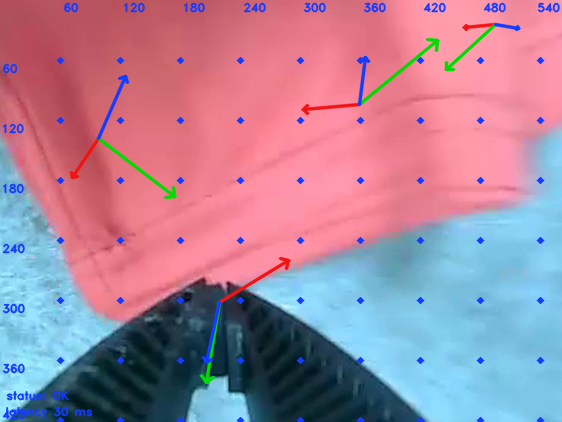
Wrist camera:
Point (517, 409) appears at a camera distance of 0.229 metres.
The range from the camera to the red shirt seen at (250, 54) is 0.183 metres.
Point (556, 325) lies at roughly 0.221 metres from the camera.
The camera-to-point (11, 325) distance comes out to 0.201 metres.
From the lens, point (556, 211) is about 0.209 metres away.
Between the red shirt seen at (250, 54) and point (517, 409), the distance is 0.144 metres.
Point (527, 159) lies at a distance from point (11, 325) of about 0.158 metres.
